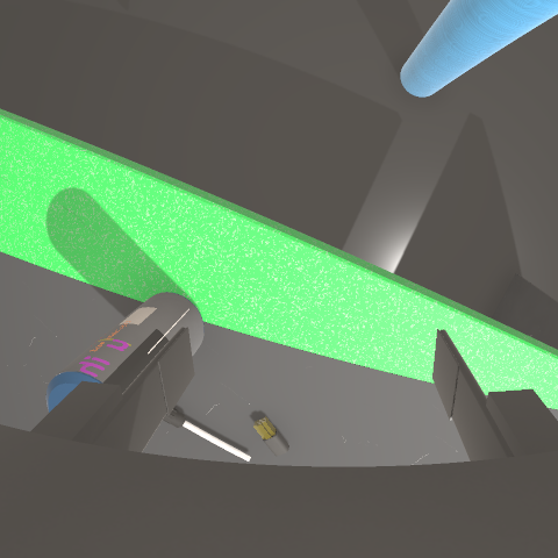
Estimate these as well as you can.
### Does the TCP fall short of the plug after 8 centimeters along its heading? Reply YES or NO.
YES

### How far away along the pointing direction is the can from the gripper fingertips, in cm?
4.4

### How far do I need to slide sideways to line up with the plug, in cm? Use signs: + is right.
-4.2

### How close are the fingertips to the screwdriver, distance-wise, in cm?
21.2

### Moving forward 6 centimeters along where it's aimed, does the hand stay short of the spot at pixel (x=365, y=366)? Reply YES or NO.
YES

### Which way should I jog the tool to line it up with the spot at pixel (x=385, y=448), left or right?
right

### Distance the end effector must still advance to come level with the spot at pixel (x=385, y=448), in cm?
13.6

